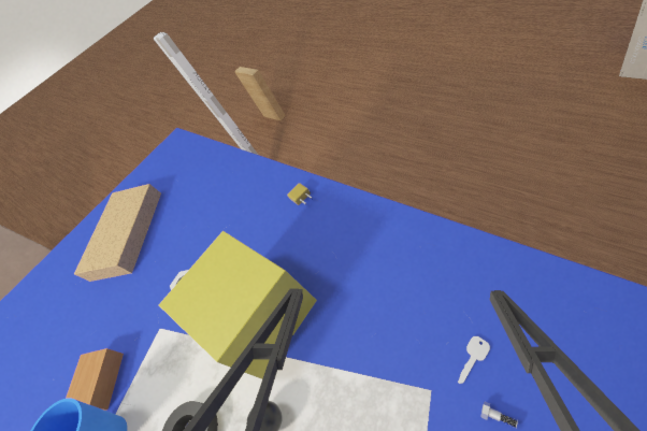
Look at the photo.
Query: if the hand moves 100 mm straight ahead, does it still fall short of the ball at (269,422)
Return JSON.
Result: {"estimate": true}
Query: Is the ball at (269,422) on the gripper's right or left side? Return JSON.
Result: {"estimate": "left"}
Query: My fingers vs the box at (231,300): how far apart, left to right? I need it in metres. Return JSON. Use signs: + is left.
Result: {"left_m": 0.160}
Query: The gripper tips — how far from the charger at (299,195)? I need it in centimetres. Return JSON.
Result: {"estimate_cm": 44.8}
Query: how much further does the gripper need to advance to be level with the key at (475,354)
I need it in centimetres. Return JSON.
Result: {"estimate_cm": 19.4}
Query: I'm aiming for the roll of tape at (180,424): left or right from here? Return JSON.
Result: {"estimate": "left"}
